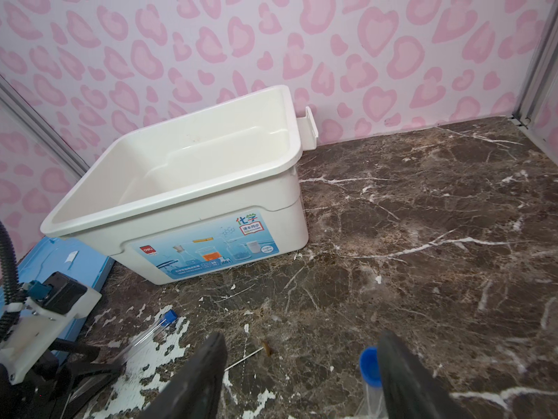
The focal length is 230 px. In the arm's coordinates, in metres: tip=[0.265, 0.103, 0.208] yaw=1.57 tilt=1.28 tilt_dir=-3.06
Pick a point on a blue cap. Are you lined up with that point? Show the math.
Blue cap: pixel (370, 371)
Going straight down, the gripper lands at: (348, 416)
Error right in the image ≈ 0.027 m
Error up in the image ≈ -0.001 m
Image right, in the arm's axes = (cos(yaw), sin(yaw)) = (cos(1.57), sin(1.57)) = (0.001, 1.000)
Image up, in the arm's axes = (-sin(yaw), cos(yaw)) = (-1.000, 0.001)
Move = error right · image right + error up · image up = 0.027 · (0.001, 1.000) + (-0.001) · (-1.000, 0.001) = (0.001, 0.027) m
New position = tip + move = (0.265, 0.103) + (0.001, 0.027) = (0.266, 0.130) m
Length of the move = √(0.001² + 0.027²) = 0.027 m
Lined up (within 0.02 m)? 0.027 ≥ 0.02, so no
